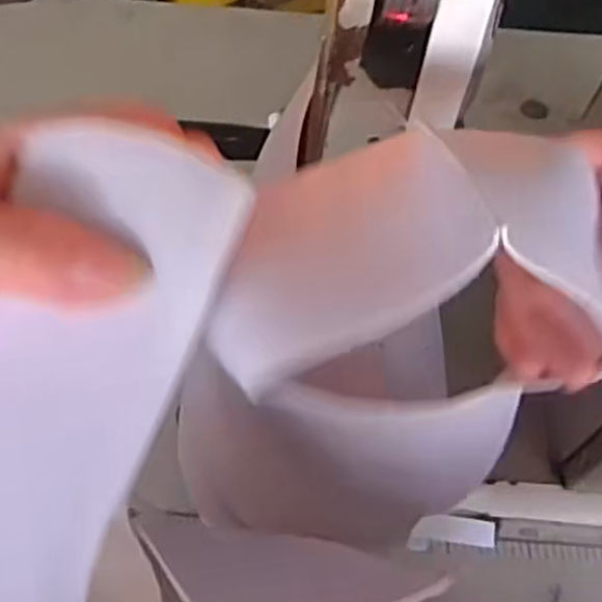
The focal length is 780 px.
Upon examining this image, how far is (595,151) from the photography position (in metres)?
0.235

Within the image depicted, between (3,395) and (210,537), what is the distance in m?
0.107

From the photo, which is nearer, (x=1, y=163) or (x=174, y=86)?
(x=1, y=163)

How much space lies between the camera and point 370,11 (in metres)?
0.244

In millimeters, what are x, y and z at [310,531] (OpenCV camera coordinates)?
(3, 85, 296)

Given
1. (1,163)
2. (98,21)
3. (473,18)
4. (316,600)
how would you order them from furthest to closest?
(98,21) > (316,600) > (473,18) > (1,163)

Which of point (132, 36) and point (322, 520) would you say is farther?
point (132, 36)

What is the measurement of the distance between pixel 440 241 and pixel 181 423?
0.139 m

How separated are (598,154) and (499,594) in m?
0.330

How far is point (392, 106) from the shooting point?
273 millimetres

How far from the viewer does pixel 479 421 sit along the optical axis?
297 mm

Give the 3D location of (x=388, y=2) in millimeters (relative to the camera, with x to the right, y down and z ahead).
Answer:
(26, -92, 240)

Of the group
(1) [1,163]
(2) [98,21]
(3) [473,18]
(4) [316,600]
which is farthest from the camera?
(2) [98,21]

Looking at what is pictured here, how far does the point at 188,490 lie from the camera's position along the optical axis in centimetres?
28.4

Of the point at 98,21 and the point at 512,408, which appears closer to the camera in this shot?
the point at 512,408

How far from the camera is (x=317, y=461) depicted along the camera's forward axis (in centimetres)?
29.5

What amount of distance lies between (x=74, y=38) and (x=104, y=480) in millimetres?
596

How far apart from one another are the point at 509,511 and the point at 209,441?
286 millimetres

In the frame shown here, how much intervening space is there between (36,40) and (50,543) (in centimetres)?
58.3

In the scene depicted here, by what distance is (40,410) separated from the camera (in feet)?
0.685

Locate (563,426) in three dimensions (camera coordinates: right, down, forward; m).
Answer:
(0.150, 0.072, 0.473)

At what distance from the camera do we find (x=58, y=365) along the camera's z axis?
20.7 centimetres

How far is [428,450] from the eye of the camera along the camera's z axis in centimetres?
30.0
